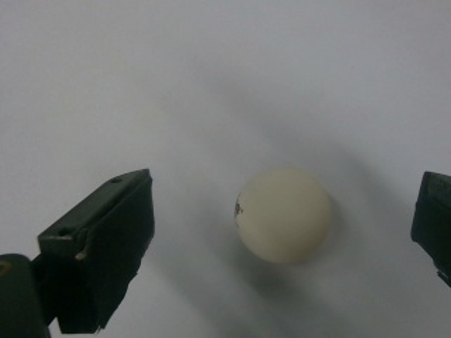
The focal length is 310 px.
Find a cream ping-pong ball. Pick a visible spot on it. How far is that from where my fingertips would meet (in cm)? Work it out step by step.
Where the fingertips would meet: at (276, 186), depth ≈ 11.2 cm
Cream ping-pong ball: at (285, 214), depth ≈ 11.5 cm
Forward = object depth - fingertip depth = 11.5 - 11.2 = 0.3 cm
Right of the fingertips ≈ 0.4 cm
Down from the fingertips ≈ 1.1 cm
Straight-line distance = √(forward² + right² + down²) = √(0.3² + 0.4² + 1.1²) = 1.2 cm
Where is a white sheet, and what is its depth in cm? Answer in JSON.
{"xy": [257, 78], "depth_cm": 17.7}
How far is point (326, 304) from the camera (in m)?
0.138
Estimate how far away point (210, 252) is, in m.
0.144
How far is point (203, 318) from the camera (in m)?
0.134
